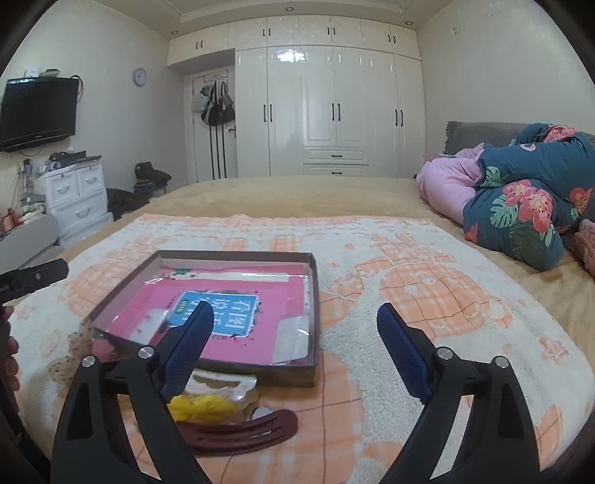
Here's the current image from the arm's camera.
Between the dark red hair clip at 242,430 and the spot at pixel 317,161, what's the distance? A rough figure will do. It comes to 269 centimeters.
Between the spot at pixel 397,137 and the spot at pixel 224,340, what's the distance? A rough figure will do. It comes to 288 centimeters.
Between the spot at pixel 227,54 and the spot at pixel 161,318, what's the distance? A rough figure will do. It comes to 323 centimeters.
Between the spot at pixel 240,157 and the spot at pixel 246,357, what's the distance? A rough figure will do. It comes to 270 centimeters.
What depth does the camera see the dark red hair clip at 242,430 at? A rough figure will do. About 14 centimeters from the camera.
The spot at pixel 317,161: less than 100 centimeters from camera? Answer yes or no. No
